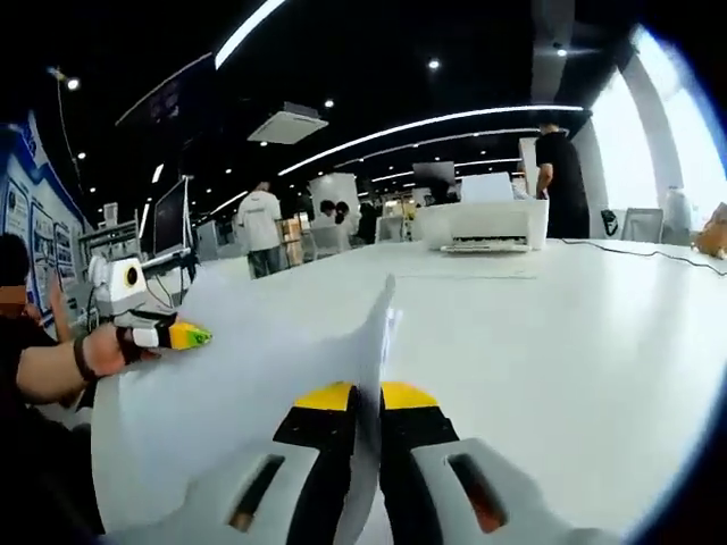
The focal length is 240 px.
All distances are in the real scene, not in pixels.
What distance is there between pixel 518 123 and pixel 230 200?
262.25 inches

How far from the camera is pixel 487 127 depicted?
3.893 m

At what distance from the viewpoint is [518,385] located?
0.130 metres

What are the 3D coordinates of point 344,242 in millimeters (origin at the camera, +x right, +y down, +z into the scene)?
(-256, -444, 3113)

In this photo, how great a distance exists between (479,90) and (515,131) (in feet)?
6.244

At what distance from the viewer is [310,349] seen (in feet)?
0.765

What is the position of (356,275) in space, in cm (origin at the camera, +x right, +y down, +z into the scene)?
(-1.9, -0.2, 56.3)

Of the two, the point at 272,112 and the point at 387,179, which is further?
the point at 387,179

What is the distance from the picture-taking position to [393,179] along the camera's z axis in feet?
17.819

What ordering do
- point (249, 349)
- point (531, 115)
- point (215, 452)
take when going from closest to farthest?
1. point (215, 452)
2. point (249, 349)
3. point (531, 115)

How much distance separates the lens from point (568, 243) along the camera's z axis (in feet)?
1.982

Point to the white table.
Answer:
(568,330)

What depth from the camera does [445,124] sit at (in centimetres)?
401.4

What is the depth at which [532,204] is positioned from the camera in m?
0.529

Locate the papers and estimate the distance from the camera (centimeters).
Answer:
(283, 374), 18.9 centimeters

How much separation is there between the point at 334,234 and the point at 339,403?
303.4 centimetres

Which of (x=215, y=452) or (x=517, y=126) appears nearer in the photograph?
(x=215, y=452)

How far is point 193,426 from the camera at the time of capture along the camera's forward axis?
11.6 centimetres

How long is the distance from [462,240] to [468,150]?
5.758m
